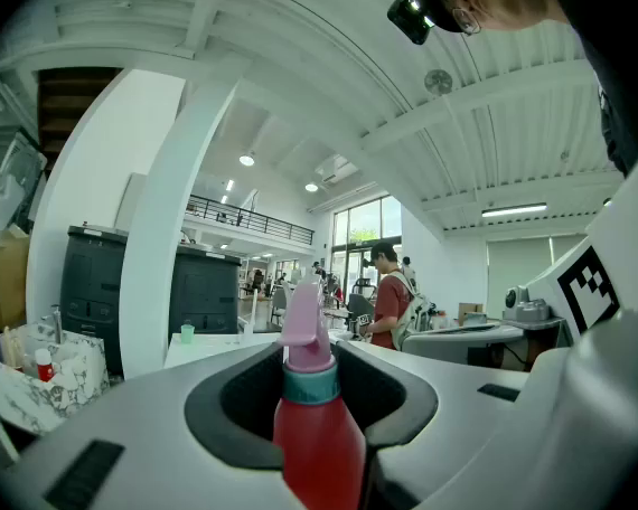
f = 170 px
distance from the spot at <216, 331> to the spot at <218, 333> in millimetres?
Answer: About 27 mm.
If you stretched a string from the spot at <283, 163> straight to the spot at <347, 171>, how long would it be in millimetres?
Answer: roughly 2394 mm
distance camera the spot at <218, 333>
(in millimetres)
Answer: 1003 mm.
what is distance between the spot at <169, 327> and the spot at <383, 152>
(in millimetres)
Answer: 2751 mm
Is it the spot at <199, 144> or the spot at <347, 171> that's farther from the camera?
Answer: The spot at <347, 171>, I'd say.
